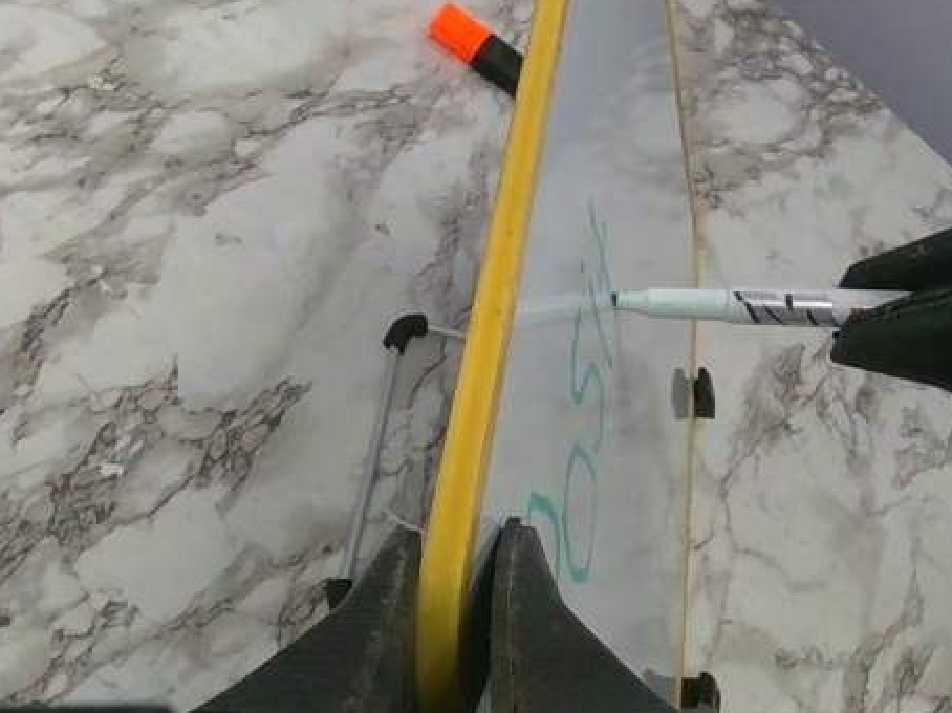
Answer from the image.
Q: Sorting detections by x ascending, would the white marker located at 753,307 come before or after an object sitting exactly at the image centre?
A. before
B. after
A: B
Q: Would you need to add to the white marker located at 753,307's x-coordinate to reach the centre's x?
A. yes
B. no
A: B
